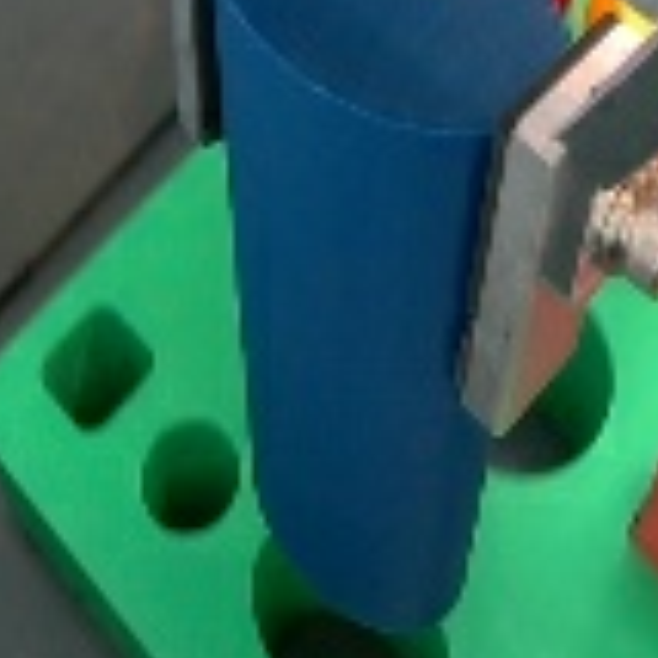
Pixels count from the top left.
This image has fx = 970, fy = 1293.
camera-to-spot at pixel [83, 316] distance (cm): 28.0
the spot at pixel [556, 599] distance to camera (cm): 23.6
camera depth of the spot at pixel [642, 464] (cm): 25.2
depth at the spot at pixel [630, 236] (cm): 11.6
